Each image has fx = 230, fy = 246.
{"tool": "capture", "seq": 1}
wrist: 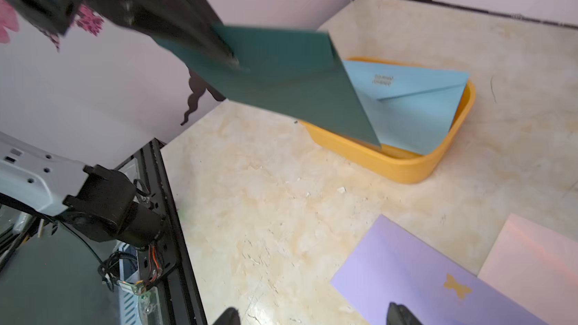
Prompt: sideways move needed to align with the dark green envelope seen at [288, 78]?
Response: Left: 0.02 m.

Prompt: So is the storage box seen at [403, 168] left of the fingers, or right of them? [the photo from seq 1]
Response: Right.

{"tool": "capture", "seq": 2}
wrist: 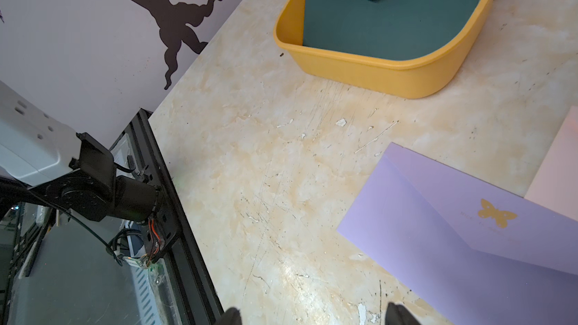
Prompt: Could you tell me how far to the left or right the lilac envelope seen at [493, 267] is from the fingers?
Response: Right: 0.14 m.

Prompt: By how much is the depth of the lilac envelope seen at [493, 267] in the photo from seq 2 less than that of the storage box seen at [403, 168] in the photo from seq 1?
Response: 0.10 m.

